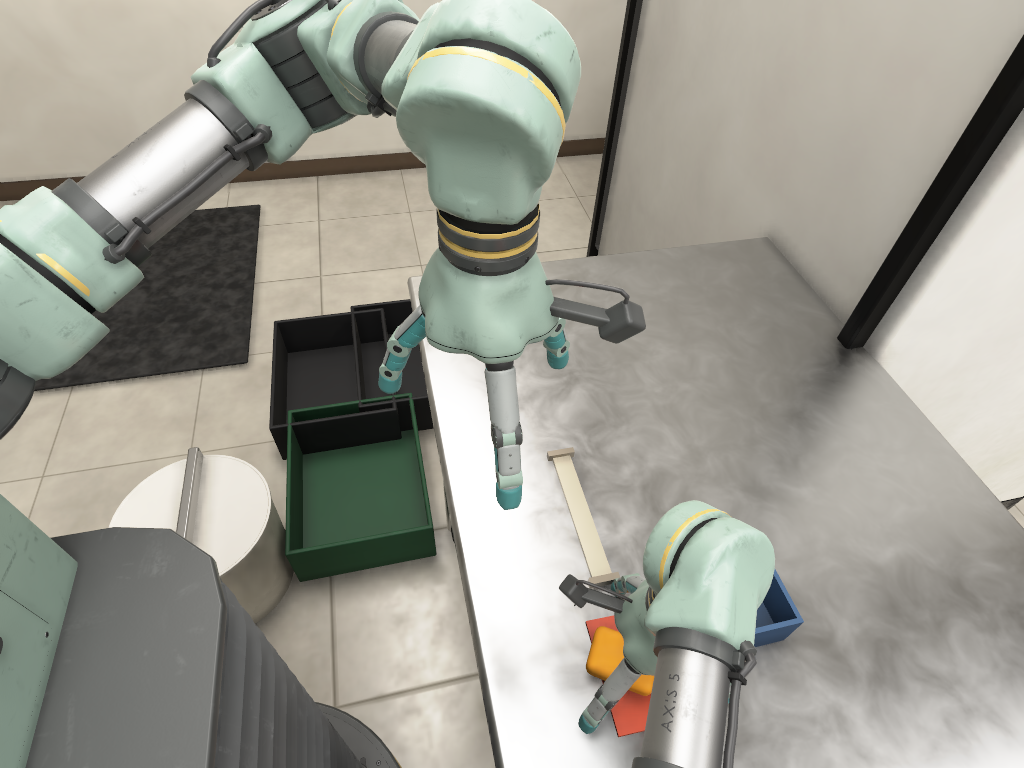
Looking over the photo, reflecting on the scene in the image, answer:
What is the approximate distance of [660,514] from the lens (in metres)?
0.757

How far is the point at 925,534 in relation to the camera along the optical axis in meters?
0.753

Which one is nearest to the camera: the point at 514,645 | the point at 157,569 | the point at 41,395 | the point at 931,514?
the point at 157,569

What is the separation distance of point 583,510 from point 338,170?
262.8cm

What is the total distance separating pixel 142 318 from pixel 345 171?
121.2cm

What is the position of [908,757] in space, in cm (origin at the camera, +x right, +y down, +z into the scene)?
(39.0, 36.8, 58.8)

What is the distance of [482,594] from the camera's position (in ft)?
2.230

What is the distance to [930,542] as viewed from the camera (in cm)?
74.6

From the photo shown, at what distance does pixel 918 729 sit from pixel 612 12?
2876 millimetres

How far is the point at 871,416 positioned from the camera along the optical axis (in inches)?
34.64

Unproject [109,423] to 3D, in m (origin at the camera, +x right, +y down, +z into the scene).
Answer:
(-1.262, 0.124, 1.871)

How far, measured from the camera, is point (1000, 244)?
32.13 inches

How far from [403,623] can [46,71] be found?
8.371 ft

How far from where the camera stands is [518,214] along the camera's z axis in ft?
1.021

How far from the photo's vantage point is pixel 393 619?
4.933 ft

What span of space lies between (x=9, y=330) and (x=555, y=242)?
2353 mm

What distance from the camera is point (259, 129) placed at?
44.7 centimetres

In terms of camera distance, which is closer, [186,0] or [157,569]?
[157,569]

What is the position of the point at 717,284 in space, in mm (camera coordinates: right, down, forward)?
(369, -179, 1073)

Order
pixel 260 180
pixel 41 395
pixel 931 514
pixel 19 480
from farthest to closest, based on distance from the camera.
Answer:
pixel 260 180, pixel 41 395, pixel 19 480, pixel 931 514

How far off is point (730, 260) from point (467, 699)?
44.35 inches

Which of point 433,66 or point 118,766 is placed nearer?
point 433,66
